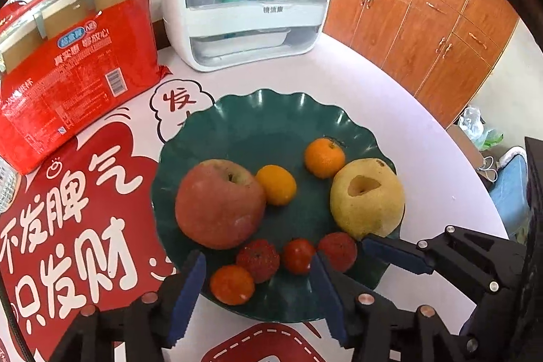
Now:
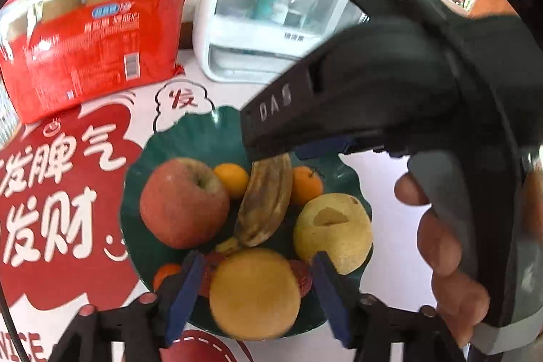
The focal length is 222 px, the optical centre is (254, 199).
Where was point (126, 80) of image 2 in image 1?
[115, 97]
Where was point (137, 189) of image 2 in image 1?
[167, 205]
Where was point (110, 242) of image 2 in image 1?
[154, 264]
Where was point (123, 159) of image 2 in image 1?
[140, 177]
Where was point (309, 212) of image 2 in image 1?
[341, 184]
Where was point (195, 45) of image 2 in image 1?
[173, 41]
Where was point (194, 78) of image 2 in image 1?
[183, 75]
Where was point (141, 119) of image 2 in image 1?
[144, 131]
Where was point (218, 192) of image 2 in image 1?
[251, 184]
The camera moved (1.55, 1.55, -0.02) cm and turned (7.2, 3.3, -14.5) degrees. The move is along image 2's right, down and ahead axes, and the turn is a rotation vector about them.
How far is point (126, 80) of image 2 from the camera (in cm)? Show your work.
Match in image 1: (115, 97)
Lens distortion: too large to triangulate
Depth by eye: about 24.9 cm
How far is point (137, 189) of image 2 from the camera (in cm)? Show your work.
Match in image 1: (167, 205)
Lens distortion: too large to triangulate
Depth by eye: about 17.2 cm
